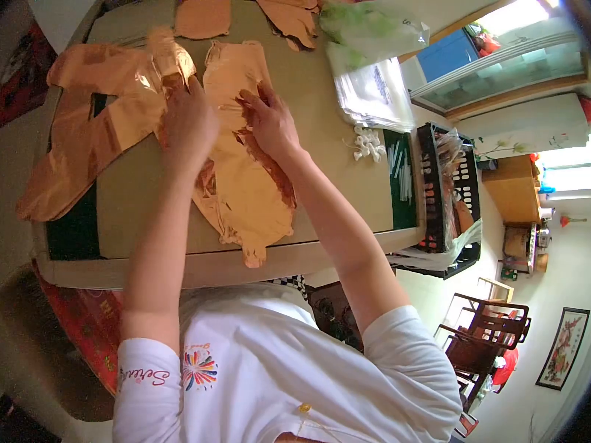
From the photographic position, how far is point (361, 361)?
0.23m

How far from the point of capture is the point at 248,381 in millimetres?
213

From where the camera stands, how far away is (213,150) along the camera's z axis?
0.34 meters

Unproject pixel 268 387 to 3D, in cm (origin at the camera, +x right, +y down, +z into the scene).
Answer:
(-2.9, 19.2, 21.1)

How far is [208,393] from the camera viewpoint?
0.564 ft

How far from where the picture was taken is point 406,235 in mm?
536

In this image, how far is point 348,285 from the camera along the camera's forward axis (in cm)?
31.4

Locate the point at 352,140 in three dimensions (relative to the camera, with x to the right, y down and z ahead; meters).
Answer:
(0.127, -0.177, 0.467)

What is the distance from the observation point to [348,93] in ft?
1.40

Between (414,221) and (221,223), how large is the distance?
1.521 ft

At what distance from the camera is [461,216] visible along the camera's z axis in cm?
68.9

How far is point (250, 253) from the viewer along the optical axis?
36.8cm

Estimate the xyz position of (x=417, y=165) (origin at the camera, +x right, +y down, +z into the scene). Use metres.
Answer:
(0.335, -0.149, 0.542)
